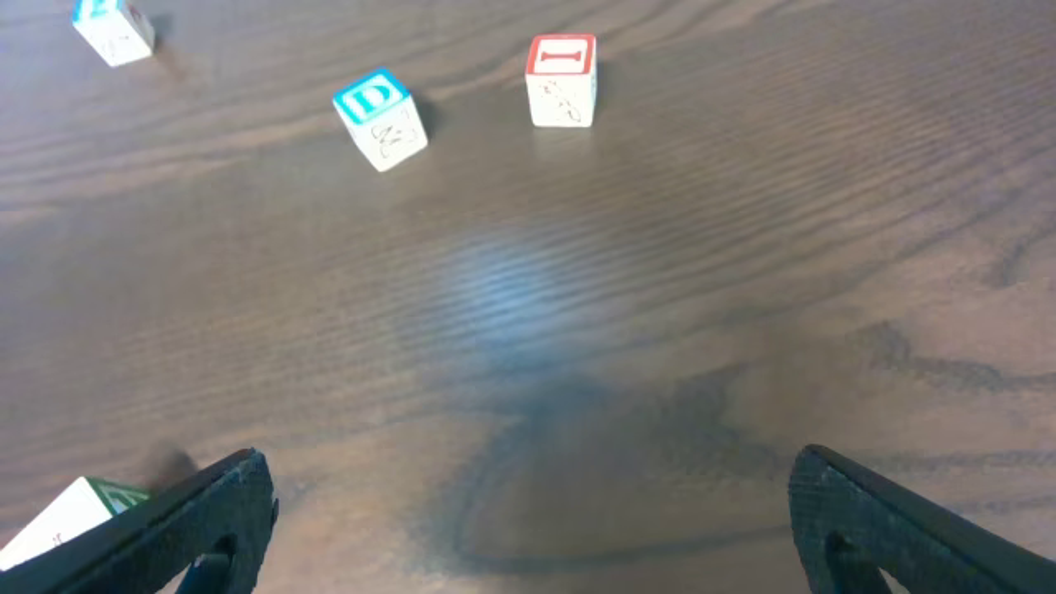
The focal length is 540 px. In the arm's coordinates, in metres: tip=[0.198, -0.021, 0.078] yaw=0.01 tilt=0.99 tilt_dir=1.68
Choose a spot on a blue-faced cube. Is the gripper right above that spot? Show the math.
Blue-faced cube: pixel (111, 23)
Going straight down, the gripper lands at: (563, 551)
Error right in the image ≈ -0.269 m
Error up in the image ≈ 0.295 m
Image right, in the arm's axes = (cos(yaw), sin(yaw)) = (cos(0.01), sin(0.01)) = (1.000, 0.010)
Image up, in the arm's axes = (-sin(yaw), cos(yaw)) = (-0.010, 1.000)
Move = error right × image right + error up × image up = -0.269 × (1.000, 0.010) + 0.295 × (-0.010, 1.000) = (-0.272, 0.292) m
Target = tip + move = (0.198, -0.021) + (-0.272, 0.292) = (-0.074, 0.271) m
Distance to move = √((-0.272)² + 0.292²) = 0.399 m
Lined up (within 0.02 m)? 0.399 ≥ 0.02, so no
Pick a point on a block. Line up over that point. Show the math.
Block: pixel (372, 101)
Going straight down, the gripper lands at: (563, 551)
Error right in the image ≈ -0.080 m
Error up in the image ≈ 0.187 m
Image right, in the arm's axes = (cos(yaw), sin(yaw)) = (cos(0.01), sin(0.01)) = (1.000, 0.010)
Image up, in the arm's axes = (-sin(yaw), cos(yaw)) = (-0.010, 1.000)
Move = error right × image right + error up × image up = -0.080 × (1.000, 0.010) + 0.187 × (-0.010, 1.000) = (-0.082, 0.186) m
Target = tip + move = (0.198, -0.021) + (-0.082, 0.186) = (0.116, 0.165) m
Distance to move = √((-0.082)² + 0.186²) = 0.203 m
Lined up before moving (within 0.02 m)? 0.203 ≥ 0.02, so no
